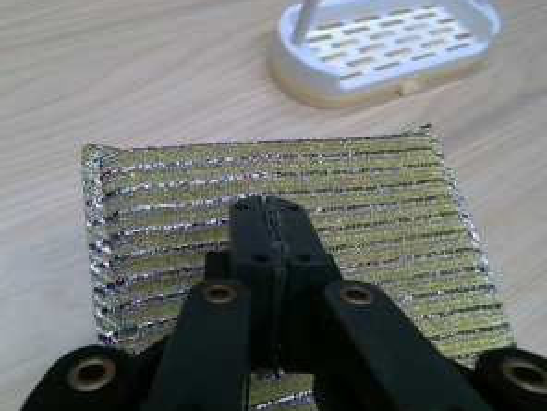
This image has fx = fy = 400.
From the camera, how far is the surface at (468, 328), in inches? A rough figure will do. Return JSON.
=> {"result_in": 5}
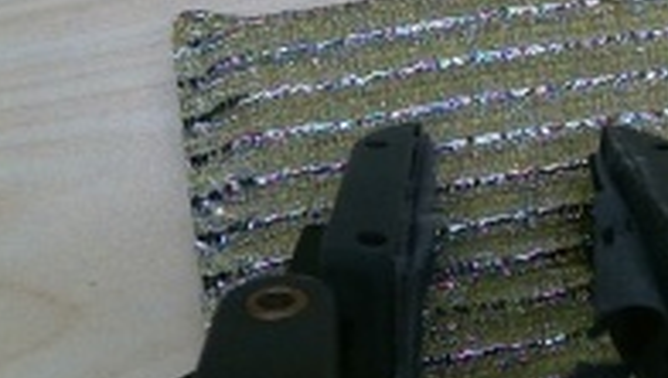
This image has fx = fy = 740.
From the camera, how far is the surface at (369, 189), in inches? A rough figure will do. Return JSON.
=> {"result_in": 3}
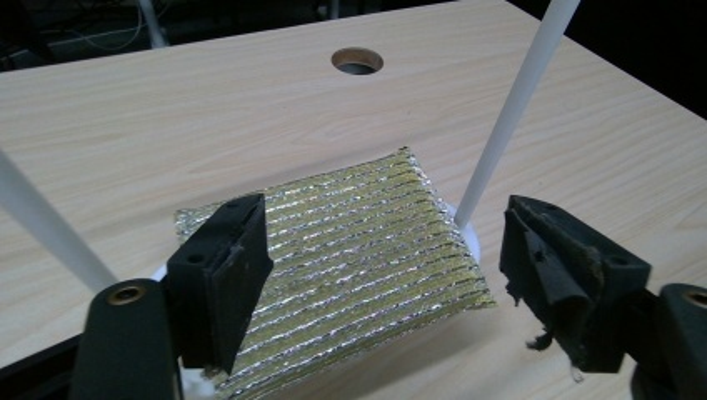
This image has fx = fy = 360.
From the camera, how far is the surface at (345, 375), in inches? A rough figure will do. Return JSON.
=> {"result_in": 7}
